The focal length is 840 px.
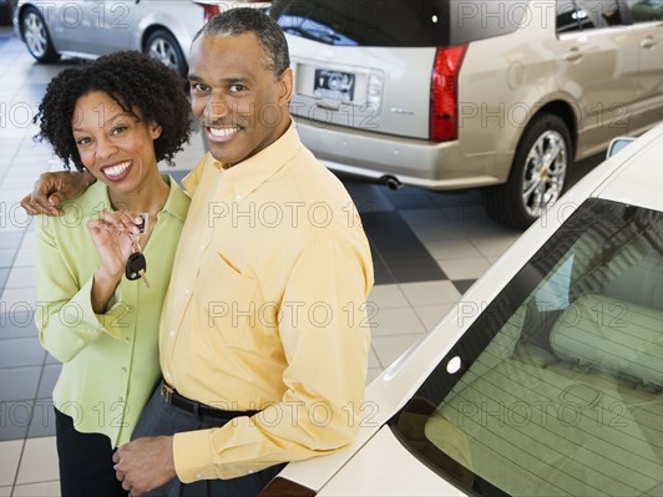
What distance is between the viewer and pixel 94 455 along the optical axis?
2.01m

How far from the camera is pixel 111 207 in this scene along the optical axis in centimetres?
193

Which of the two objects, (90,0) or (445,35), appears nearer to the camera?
(445,35)

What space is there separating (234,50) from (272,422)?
0.67 meters

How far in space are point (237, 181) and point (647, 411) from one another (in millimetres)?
940

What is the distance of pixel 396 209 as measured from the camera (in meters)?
5.47

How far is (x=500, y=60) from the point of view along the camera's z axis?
175 inches

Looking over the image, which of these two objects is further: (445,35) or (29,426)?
(445,35)

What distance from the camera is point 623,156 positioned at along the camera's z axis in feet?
6.91

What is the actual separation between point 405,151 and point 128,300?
280 cm

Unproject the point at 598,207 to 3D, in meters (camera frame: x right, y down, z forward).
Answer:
(0.63, -0.10, 1.98)

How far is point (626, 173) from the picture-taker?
202 centimetres

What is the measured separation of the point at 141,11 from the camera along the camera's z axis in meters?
8.04

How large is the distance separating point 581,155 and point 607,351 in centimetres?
374

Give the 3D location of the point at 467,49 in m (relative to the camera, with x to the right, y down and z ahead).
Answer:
(0.70, -1.03, 4.35)

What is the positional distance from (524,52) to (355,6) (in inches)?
36.9

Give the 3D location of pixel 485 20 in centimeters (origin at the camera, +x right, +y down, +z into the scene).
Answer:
(81, -119, 443)

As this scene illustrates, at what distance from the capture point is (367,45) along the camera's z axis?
4.47 m

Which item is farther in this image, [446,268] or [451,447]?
[446,268]

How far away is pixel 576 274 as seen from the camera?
76.4 inches

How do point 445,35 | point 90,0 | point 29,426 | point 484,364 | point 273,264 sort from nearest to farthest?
point 273,264, point 484,364, point 29,426, point 445,35, point 90,0

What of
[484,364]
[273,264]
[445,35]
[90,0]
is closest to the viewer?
[273,264]

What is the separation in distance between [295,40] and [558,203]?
3007 mm
